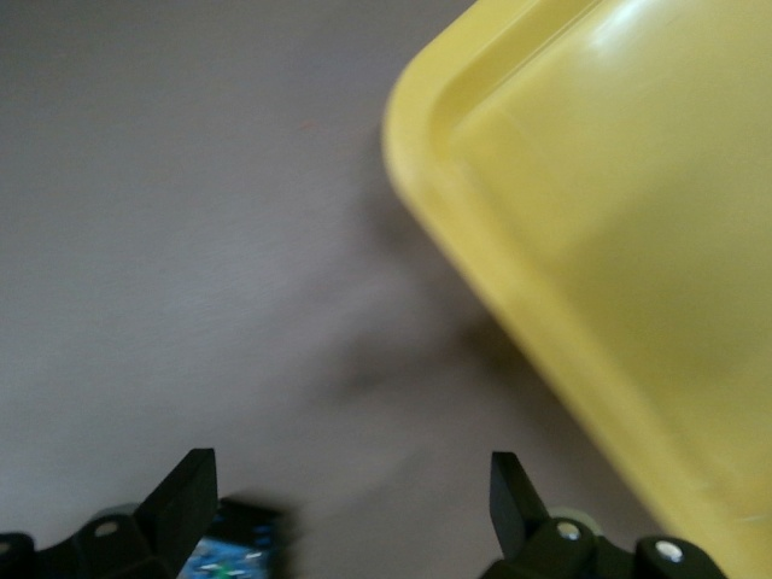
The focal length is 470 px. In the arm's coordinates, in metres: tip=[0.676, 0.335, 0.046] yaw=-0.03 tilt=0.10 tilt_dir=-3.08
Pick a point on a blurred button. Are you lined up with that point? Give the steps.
Blurred button: at (235, 549)
Going straight down, the gripper lands at: (375, 408)
Error right in the image ≈ -0.057 m
Error up in the image ≈ -0.054 m
Image right, in the arm's axes = (cos(yaw), sin(yaw)) = (cos(-0.03), sin(-0.03)) = (1.000, -0.030)
Image up, in the arm's axes = (-sin(yaw), cos(yaw)) = (0.030, 1.000)
Move = error right × image right + error up × image up = -0.057 × (1.000, -0.030) + (-0.054) × (0.030, 1.000) = (-0.059, -0.052) m
Target = tip + move = (0.676, 0.335) + (-0.059, -0.052) = (0.617, 0.283) m
Length of the move = √((-0.059)² + (-0.052)²) = 0.079 m
Lined up (within 0.02 m)? 0.079 ≥ 0.02, so no
